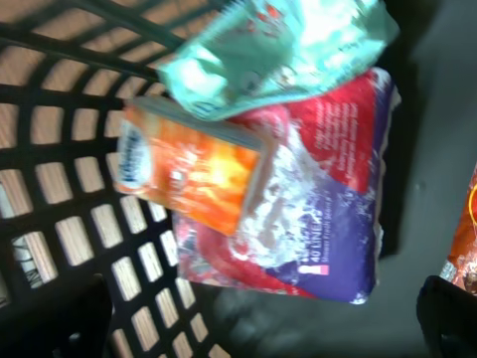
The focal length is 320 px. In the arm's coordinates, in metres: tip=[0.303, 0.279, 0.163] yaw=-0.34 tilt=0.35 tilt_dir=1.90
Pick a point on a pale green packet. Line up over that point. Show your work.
Pale green packet: pixel (283, 49)
Spot straight below the gripper: (294, 214)
Offset right in the image ≈ -0.008 m
Offset up in the image ≈ 0.084 m
Image right, in the arm's axes = (cos(yaw), sin(yaw)) = (cos(-0.34), sin(-0.34)) = (0.943, -0.333)
Image up, in the arm's axes = (-sin(yaw), cos(yaw)) = (0.333, 0.943)
Move = offset right × image right + offset up × image up = -0.008 × (0.943, -0.333) + 0.084 × (0.333, 0.943) = (0.020, 0.082) m
New position = tip + move = (0.303, 0.279) + (0.020, 0.082) = (0.323, 0.361) m
Distance to move = √(0.020² + 0.082²) = 0.084 m
Lined up before the move (within 0.02 m)? 0.084 ≥ 0.02, so no
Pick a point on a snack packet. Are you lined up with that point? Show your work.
Snack packet: pixel (301, 252)
Spot straight below the gripper: (294, 214)
Offset right in the image ≈ 0.005 m
Offset up in the image ≈ -0.022 m
Image right, in the arm's axes = (cos(yaw), sin(yaw)) = (cos(-0.34), sin(-0.34)) = (0.943, -0.333)
Image up, in the arm's axes = (-sin(yaw), cos(yaw)) = (0.333, 0.943)
Move = offset right × image right + offset up × image up = 0.005 × (0.943, -0.333) + (-0.022) × (0.333, 0.943) = (-0.003, -0.022) m
New position = tip + move = (0.303, 0.279) + (-0.003, -0.022) = (0.300, 0.257) m
Distance to move = √((-0.003)² + (-0.022)²) = 0.022 m
Lined up (within 0.02 m)? 0.022 ≥ 0.02, so no
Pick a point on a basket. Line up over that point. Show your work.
Basket: pixel (54, 58)
Spot straight below the gripper: (294, 214)
Offset right in the image ≈ -0.104 m
Offset up in the image ≈ 0.077 m
Image right, in the arm's axes = (cos(yaw), sin(yaw)) = (cos(-0.34), sin(-0.34)) = (0.943, -0.333)
Image up, in the arm's axes = (-sin(yaw), cos(yaw)) = (0.333, 0.943)
Move = offset right × image right + offset up × image up = -0.104 × (0.943, -0.333) + 0.077 × (0.333, 0.943) = (-0.072, 0.107) m
New position = tip + move = (0.303, 0.279) + (-0.072, 0.107) = (0.231, 0.386) m
Distance to move = √((-0.072)² + 0.107²) = 0.129 m
Lined up before the move (within 0.02 m)? 0.129 ≥ 0.02, so no
